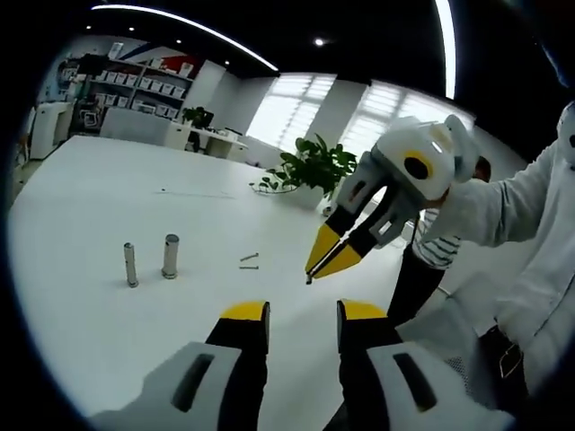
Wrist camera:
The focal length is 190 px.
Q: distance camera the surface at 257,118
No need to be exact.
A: Approx. 386 centimeters
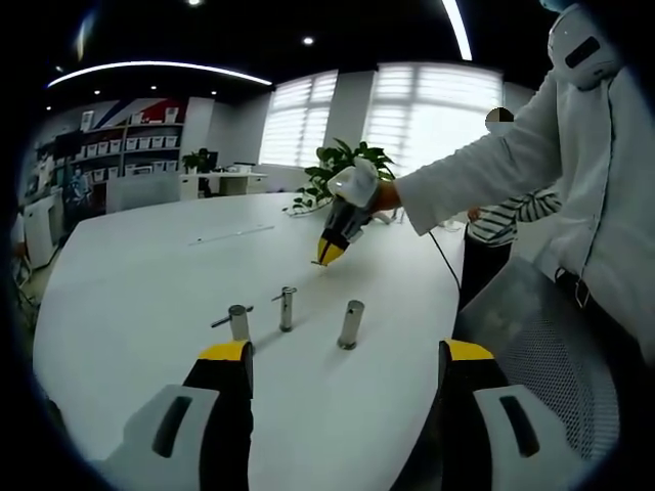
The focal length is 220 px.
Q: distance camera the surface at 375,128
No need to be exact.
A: Approx. 253 centimeters
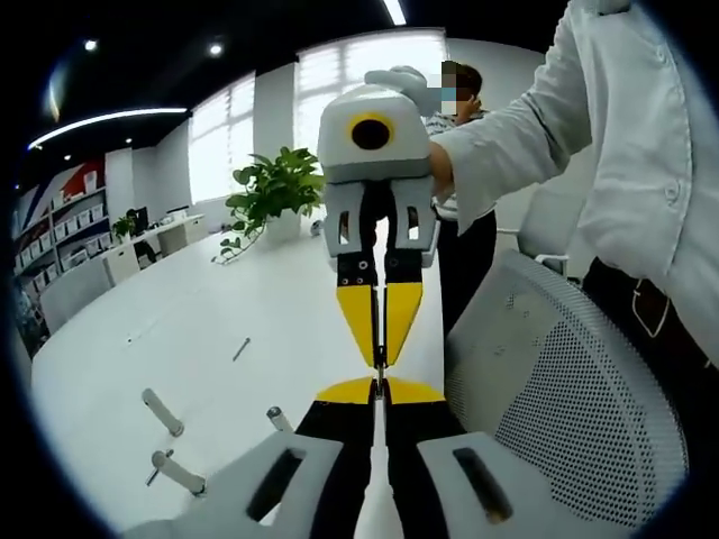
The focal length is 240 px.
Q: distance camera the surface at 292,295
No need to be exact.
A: Approx. 47 centimeters
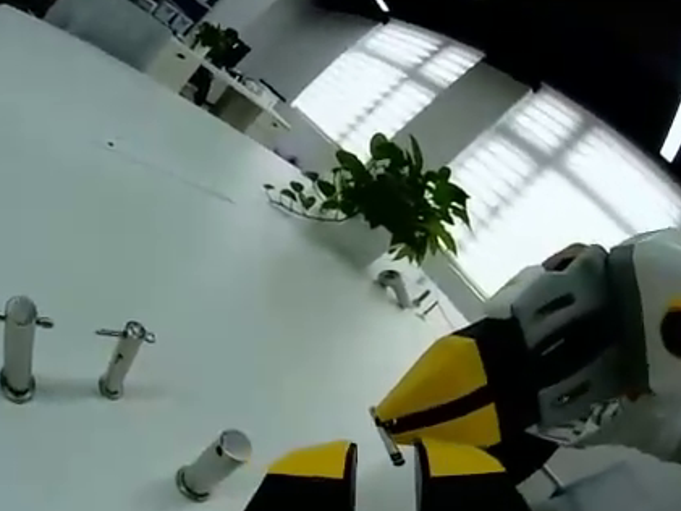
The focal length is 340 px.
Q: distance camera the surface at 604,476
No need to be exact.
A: Approx. 98 centimeters
